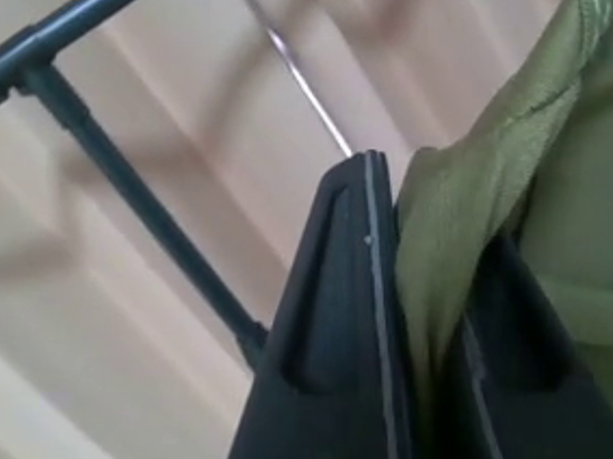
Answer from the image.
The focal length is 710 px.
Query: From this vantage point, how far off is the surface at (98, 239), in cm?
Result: 70cm
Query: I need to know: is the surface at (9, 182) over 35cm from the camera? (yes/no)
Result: yes
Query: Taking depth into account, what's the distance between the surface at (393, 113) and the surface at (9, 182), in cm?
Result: 37cm
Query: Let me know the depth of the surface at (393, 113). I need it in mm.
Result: 690mm
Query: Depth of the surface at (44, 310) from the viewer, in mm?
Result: 719mm
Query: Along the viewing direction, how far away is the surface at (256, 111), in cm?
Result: 67cm
